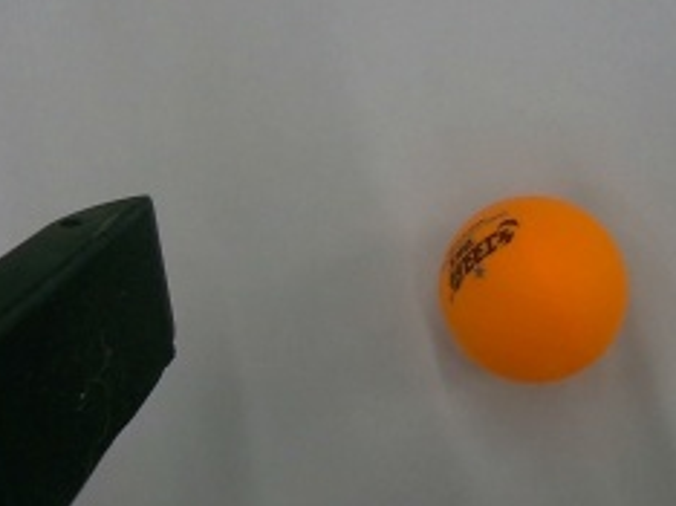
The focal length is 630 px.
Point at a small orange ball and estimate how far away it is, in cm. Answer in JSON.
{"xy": [535, 287], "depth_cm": 12.1}
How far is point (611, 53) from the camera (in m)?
0.166
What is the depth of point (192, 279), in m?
0.163
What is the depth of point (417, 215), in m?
0.162
